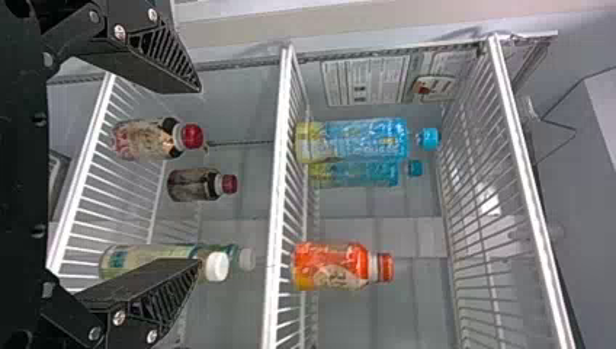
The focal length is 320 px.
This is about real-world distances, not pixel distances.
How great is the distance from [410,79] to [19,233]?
0.555 meters

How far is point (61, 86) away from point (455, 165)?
75.0cm

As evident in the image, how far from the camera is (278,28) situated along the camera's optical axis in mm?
448

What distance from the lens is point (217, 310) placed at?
680mm

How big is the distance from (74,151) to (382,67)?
0.826m

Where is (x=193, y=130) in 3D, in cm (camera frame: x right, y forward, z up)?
(-18.0, 47.6, 6.5)

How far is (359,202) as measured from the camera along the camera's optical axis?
0.727 m

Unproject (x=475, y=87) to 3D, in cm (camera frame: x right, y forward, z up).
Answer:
(25.3, 48.7, 13.2)

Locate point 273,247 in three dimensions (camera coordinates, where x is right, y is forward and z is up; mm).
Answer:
(-44, 354, -84)

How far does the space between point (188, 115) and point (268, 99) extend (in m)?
0.187

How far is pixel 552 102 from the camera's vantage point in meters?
0.595

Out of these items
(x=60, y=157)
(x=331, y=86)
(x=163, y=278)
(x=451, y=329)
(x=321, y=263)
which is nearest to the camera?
(x=163, y=278)

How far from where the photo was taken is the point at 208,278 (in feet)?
1.435

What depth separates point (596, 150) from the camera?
1.663 feet

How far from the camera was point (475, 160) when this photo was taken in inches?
19.53

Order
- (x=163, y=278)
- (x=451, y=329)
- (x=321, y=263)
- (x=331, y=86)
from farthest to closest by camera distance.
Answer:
(x=451, y=329)
(x=331, y=86)
(x=321, y=263)
(x=163, y=278)

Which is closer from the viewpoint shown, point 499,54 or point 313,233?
point 499,54

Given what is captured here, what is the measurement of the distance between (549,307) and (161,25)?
392 mm

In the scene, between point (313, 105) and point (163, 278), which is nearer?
point (163, 278)

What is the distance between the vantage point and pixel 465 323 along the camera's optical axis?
60.0cm

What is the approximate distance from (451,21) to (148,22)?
420 mm

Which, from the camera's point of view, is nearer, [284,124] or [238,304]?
[284,124]

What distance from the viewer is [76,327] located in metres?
0.093
